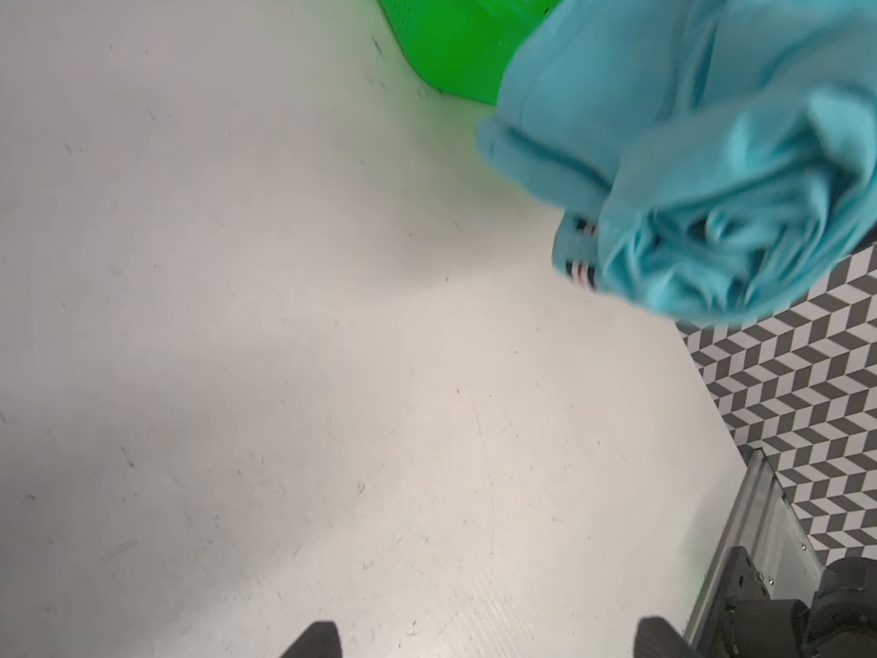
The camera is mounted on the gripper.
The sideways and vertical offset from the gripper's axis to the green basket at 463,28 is 7 mm right and 171 mm up.
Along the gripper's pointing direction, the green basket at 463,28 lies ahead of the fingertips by 362 mm.
